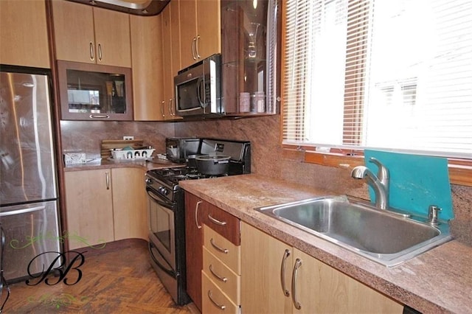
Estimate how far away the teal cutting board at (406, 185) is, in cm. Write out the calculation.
Edges: (364, 164), (449, 174)
True size ≈ 33.0 cm
Size in pixels = √((449 - 364)² + (174 - 164)²) = 86 px
Focal length ≈ 270 px
Depth = focal length × true size / size in pixels = 270 × 33.0 / 86 = 103.6 cm
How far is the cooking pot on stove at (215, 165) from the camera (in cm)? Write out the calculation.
Edges: (195, 163), (229, 163)
True size ≈ 25.4 cm
Size in pixels = 229 - 195 = 34 px
Depth = focal length × true size / size in pixels = 270 × 25.4 / 34 = 201.7 cm
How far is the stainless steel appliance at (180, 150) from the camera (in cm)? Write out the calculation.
Edges: (165, 149), (199, 149)
True size ≈ 33.2 cm
Size in pixels = 199 - 165 = 34 px
Depth = focal length × true size / size in pixels = 270 × 33.2 / 34 = 263.6 cm
